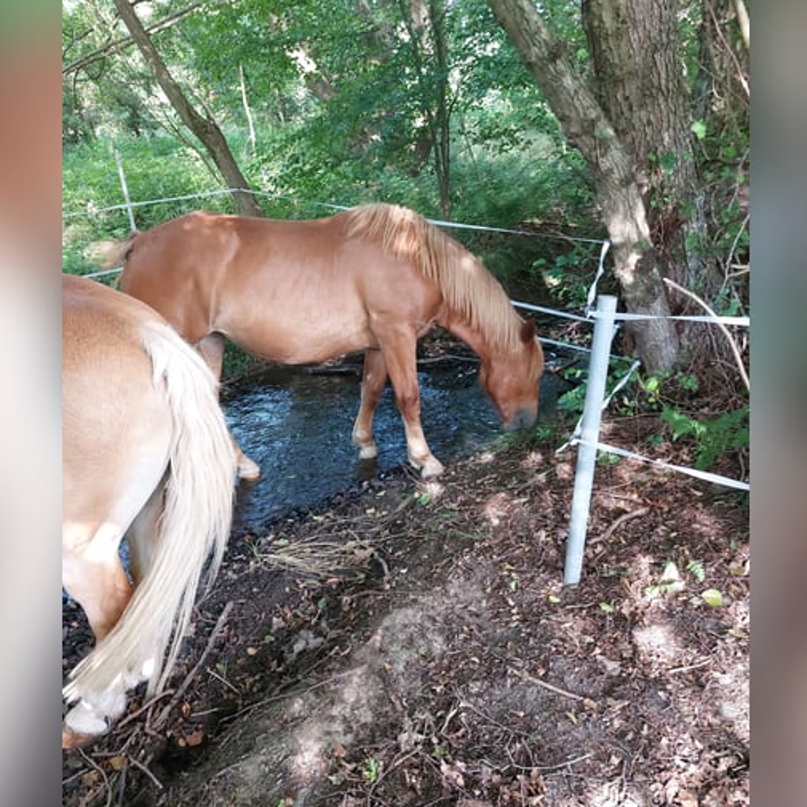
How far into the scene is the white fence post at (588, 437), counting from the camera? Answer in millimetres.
2728 mm
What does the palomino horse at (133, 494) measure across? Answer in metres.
0.522 m
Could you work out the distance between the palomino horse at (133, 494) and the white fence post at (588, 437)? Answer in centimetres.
151.9 cm
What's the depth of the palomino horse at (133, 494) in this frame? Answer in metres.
2.415 m
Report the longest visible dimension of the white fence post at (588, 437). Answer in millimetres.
1009 mm
